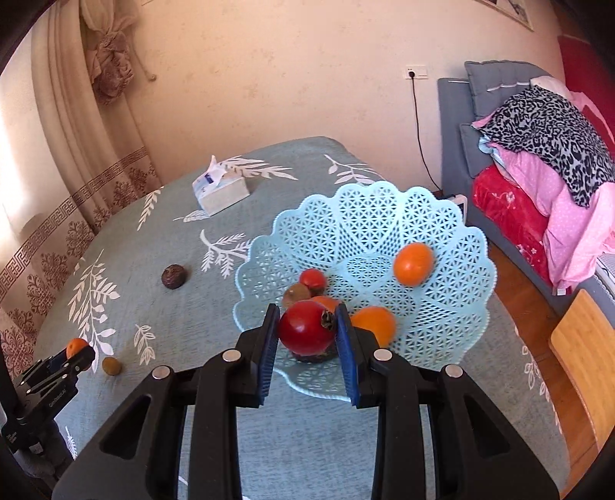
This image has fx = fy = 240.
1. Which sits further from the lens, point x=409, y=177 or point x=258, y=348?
point x=409, y=177
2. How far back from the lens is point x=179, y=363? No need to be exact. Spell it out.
twenty centimetres
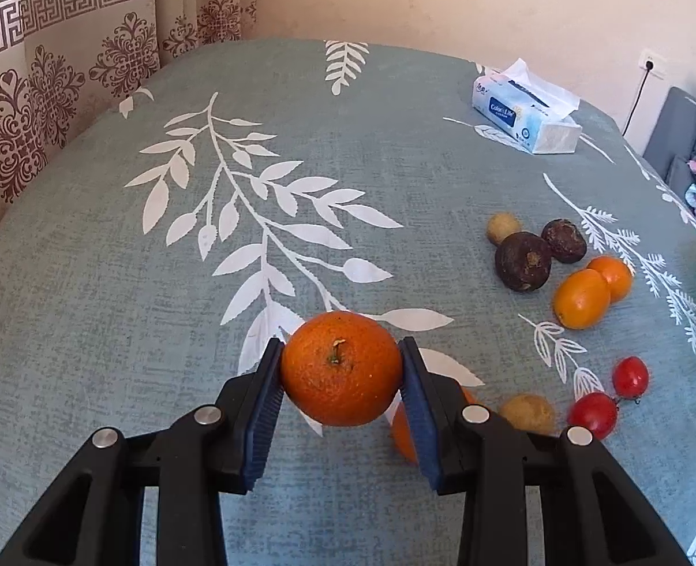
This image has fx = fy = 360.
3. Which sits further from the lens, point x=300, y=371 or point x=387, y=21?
point x=387, y=21
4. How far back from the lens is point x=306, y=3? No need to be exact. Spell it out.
eighty-two centimetres
